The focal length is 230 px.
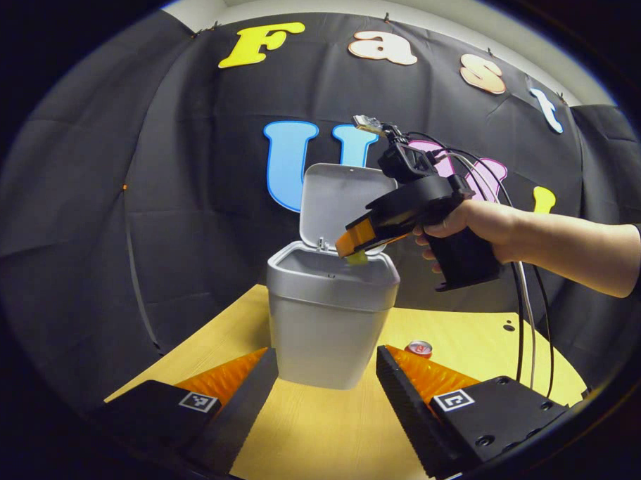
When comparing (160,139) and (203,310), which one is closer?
(160,139)

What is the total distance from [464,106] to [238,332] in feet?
3.30

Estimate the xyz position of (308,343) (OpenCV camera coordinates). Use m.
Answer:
(-0.021, 0.198, 0.343)

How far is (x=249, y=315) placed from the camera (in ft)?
1.95

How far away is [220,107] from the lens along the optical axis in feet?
1.90

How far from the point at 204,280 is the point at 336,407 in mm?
740

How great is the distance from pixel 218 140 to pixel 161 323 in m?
0.86

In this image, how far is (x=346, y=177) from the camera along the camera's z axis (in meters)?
0.44

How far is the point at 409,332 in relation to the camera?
1.971ft

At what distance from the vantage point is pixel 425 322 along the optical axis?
2.174ft

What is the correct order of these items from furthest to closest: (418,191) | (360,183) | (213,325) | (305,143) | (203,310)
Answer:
(203,310), (305,143), (213,325), (360,183), (418,191)

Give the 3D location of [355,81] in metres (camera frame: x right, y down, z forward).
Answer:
(0.100, -0.543, 0.513)

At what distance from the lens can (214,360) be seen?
1.260ft

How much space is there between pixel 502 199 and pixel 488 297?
44.1 cm

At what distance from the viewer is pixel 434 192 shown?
171mm

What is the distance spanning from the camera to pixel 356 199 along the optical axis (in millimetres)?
457

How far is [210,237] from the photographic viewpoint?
2.456 ft

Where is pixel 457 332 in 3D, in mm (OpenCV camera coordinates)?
(453, 348, 588)

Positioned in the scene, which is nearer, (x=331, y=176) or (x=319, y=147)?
(x=331, y=176)

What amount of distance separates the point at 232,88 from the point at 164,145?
313 mm

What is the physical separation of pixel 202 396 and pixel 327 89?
0.76m

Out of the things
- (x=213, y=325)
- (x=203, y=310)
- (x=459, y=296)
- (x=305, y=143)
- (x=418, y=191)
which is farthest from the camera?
(x=203, y=310)

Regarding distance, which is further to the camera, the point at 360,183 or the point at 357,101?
the point at 357,101
